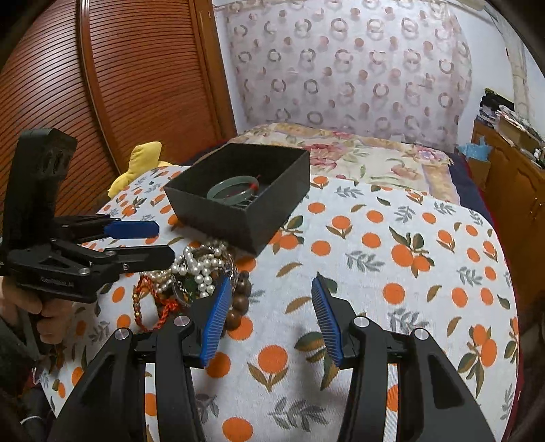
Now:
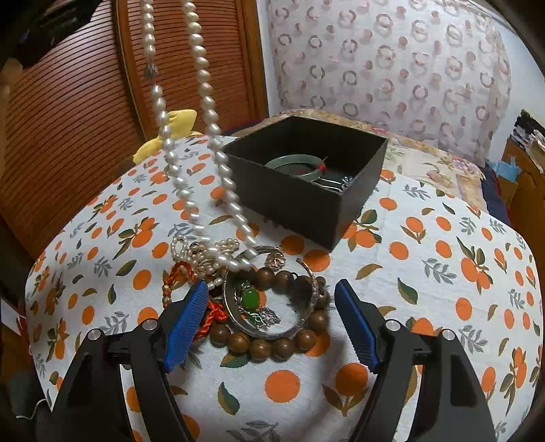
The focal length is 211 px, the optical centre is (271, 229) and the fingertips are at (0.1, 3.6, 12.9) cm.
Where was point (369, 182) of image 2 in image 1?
[288, 193]
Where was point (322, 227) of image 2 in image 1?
[243, 237]
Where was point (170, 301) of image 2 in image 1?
[138, 307]
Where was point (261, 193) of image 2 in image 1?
[199, 216]
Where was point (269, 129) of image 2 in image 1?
[208, 160]
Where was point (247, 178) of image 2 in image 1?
[187, 206]
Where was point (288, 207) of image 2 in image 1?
[218, 225]
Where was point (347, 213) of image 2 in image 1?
[265, 223]
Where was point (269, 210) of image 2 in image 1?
[208, 229]
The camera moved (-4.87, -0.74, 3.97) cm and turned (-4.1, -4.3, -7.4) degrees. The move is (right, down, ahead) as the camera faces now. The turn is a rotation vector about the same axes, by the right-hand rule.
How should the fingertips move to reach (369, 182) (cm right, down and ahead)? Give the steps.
In image 1: (288, 193)
Lens distortion: too large to triangulate
Estimated depth ≈ 17.2 cm
Right of the camera ≈ 8.8 cm
Down from the camera ≈ -4.3 cm
From the fingertips = (right, down, depth) - fingertips = (8.8, -4.3, 17.2) - (0.1, 3.6, 12.9) = (8.7, -7.9, 4.3) cm
If I closed now, would that point be between the fingertips? no
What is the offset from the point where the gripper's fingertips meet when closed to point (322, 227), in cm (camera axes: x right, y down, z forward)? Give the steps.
In image 1: (243, 237)
Lens distortion: small
With the camera's turn undone = (243, 237) rotated by (4.1, 4.3, 7.4) degrees = (259, 219)
Disparity in x = 259 - 322 = -63 px
Pixels from centre = 259 - 271 = -12 px
Depth = (focal length × move right - pixels from centre × move ahead) / disparity = (211 × (-4.87) - (-12) × 3.97) / (-63) = (-1027.57 - (-47.64)) / (-63) = -979.93 / (-63) = 15.6 cm
Right of the camera = (x - centre x) × depth / focal length = (322 - 271) × 15.6 / 211 = 3.8 cm
Down from the camera = (y - centre y) × depth / focal length = (227 - 229) × 15.6 / 211 = -0.1 cm
From the fingertips = (right, down, depth) - fingertips = (3.8, -0.1, 15.6) - (0.1, 3.6, 12.9) = (3.7, -3.7, 2.7) cm
If I closed now, would that point be between the fingertips? no
